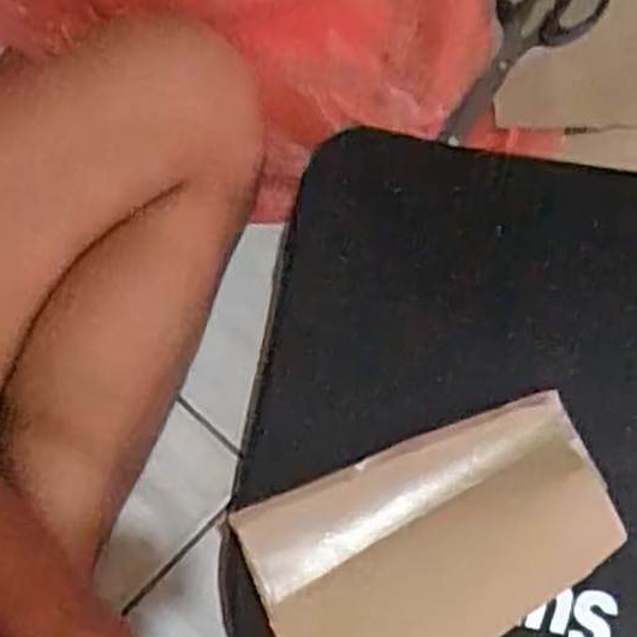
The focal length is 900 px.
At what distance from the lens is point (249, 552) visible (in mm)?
465

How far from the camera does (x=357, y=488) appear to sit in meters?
0.477

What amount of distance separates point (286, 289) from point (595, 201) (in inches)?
7.93

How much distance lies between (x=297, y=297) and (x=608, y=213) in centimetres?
20.2

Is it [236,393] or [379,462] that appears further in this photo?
[236,393]

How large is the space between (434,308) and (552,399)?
10.5 cm

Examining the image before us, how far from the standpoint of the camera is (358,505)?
475mm

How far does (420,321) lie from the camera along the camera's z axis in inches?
22.53

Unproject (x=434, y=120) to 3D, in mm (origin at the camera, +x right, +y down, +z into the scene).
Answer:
(83, -136, 646)

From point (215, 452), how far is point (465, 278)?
19.3 centimetres

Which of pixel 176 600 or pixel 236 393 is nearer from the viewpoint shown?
pixel 176 600

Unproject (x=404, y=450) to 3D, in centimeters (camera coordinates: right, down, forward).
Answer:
(4.8, 7.4, 48.8)

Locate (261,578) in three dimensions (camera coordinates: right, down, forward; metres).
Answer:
(-0.030, 0.139, 0.465)

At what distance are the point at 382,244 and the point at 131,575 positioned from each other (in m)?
0.256

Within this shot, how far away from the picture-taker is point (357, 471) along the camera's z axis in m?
0.483

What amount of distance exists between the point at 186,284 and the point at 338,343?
0.336 feet

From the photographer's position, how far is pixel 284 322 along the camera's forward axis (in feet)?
1.934

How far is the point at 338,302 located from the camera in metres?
0.584

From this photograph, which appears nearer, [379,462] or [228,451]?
[379,462]

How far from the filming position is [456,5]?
72.2 cm

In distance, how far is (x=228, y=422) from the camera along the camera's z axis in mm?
581
